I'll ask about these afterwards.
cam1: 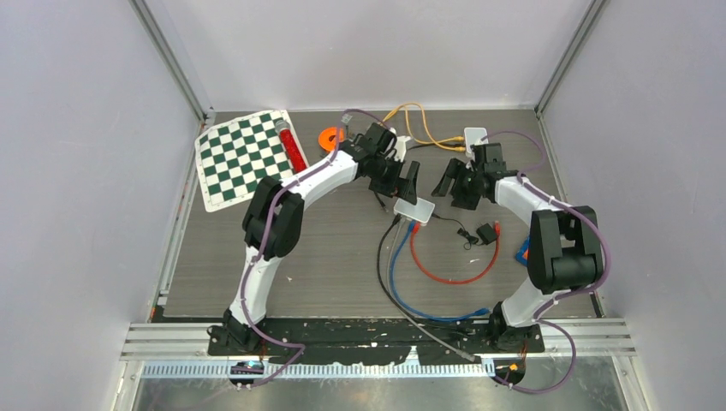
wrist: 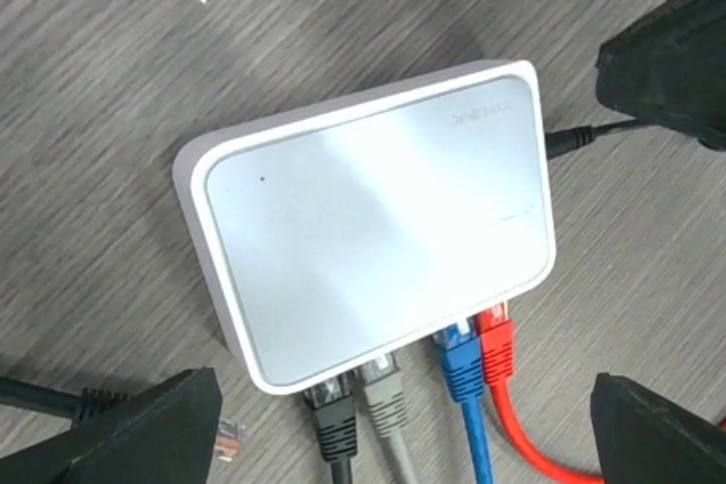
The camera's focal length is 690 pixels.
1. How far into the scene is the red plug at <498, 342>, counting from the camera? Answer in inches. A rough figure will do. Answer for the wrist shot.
9 inches.
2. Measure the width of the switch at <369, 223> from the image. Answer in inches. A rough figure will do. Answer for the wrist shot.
3 inches.
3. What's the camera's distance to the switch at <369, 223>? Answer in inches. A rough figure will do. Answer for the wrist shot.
7 inches.
